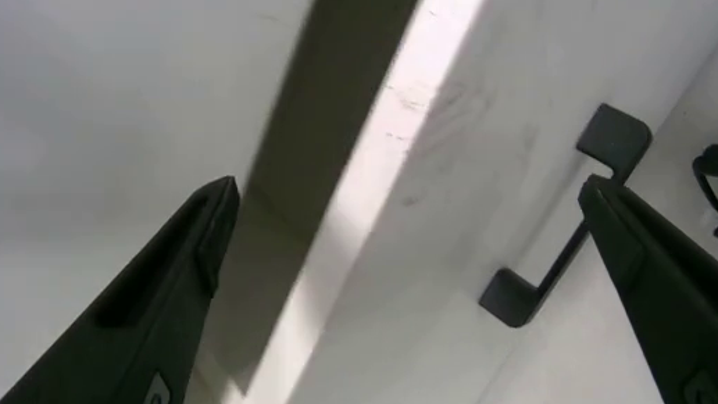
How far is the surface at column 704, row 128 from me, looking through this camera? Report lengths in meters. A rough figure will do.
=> around 0.42 m
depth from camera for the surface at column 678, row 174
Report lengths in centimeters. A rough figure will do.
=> around 45 cm
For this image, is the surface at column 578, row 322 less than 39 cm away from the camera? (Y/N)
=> N
